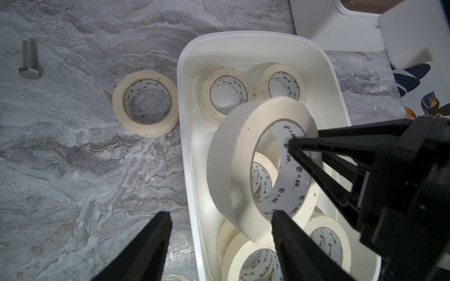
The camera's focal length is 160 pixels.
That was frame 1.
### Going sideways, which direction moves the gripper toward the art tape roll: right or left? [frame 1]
Left.

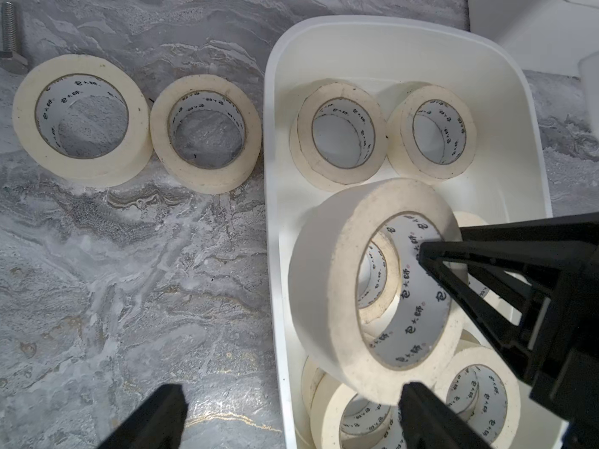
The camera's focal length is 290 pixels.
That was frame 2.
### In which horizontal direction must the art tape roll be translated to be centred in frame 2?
Right.

